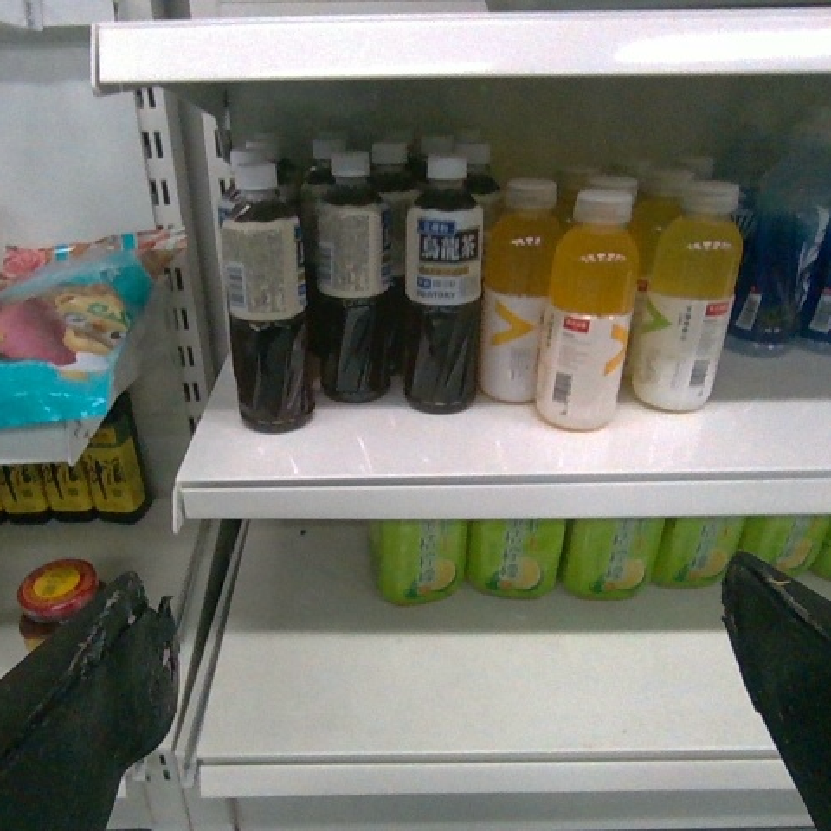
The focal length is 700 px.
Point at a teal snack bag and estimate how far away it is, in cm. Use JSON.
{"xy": [513, 553], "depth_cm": 73.6}
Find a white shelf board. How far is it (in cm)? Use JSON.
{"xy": [554, 693], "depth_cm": 67.1}
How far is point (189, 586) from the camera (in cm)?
80.7
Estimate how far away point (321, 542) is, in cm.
86.4
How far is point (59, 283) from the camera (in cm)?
62.0
